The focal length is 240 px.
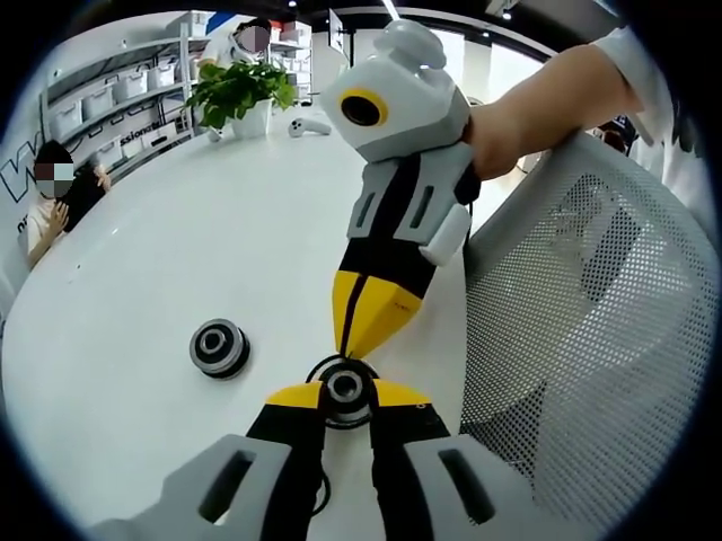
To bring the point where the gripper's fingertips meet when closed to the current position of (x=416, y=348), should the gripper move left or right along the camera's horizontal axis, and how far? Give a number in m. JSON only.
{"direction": "right", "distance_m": 0.038}

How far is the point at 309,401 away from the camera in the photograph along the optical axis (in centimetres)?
8.8

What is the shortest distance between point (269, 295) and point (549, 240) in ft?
0.802

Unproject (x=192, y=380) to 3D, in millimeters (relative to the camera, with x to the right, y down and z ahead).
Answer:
(-120, 77, 129)

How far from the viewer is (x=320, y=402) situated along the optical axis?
0.292ft

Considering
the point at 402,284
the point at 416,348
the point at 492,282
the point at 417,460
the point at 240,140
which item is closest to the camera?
the point at 417,460

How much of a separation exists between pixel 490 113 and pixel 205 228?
327 millimetres

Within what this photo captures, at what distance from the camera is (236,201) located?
1.011ft

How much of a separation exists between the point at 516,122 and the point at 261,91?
0.697m

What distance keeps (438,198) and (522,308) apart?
0.408 ft

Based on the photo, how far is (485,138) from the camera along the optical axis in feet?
0.407

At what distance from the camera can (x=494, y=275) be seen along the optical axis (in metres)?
0.203

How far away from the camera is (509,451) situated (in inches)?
3.96

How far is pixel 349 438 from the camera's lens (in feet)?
0.381

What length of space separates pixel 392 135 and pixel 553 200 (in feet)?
0.537

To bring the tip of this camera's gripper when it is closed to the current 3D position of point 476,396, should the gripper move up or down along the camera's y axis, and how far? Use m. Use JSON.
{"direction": "down", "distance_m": 0.030}

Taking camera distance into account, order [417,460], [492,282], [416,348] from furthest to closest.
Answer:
[492,282] → [416,348] → [417,460]

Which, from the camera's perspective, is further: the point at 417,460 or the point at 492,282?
the point at 492,282

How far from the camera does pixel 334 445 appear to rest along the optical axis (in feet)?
0.369

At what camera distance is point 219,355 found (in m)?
0.128

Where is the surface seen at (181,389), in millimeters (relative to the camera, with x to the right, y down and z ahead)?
(-129, 84, 123)

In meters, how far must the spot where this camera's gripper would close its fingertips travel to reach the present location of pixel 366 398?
0.009

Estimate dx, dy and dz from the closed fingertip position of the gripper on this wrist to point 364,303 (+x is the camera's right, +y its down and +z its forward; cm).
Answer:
(0.0, -4.4, 0.4)

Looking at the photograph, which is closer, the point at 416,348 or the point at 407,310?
the point at 407,310

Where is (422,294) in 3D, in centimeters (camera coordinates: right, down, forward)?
(3.2, 1.0, 11.6)

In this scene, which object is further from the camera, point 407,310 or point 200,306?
point 200,306

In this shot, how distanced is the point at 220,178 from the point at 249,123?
0.364 m
